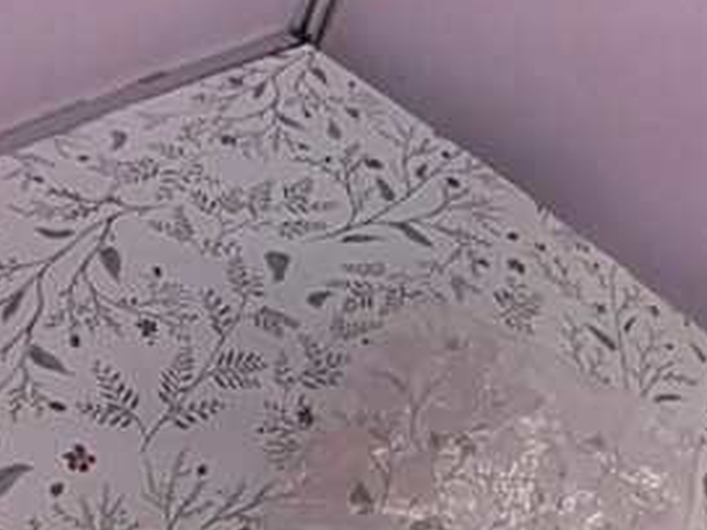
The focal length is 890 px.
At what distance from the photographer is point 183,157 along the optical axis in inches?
26.91

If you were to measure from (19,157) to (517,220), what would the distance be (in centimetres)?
41.9

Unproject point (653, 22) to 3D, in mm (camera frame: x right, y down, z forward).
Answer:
(261, -222, 745)

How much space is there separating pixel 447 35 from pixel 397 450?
0.481m

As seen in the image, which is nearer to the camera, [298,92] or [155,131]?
[155,131]

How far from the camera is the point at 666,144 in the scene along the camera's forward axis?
0.783m

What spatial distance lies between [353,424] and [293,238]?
0.168 metres

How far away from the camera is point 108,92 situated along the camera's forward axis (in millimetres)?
723

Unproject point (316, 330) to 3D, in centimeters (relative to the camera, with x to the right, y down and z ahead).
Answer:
(-2.4, 4.3, 59.2)

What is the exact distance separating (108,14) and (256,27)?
0.743ft

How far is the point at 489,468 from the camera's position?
550 mm

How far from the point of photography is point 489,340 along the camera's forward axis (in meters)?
0.642

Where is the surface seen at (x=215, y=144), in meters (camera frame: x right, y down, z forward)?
(-0.111, -0.097, 0.708)

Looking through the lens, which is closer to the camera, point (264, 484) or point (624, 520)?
point (264, 484)

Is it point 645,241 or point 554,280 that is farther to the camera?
point 645,241

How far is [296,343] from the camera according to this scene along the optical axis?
579 mm

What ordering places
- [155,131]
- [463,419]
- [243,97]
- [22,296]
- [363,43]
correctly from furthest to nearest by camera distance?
[363,43]
[243,97]
[155,131]
[463,419]
[22,296]

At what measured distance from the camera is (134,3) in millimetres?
690

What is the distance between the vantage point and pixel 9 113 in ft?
2.109

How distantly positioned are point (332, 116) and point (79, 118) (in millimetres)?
232

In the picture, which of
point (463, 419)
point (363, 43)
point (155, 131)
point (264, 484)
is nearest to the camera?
point (264, 484)

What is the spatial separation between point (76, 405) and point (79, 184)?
0.198 metres

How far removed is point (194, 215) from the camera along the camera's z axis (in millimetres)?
636
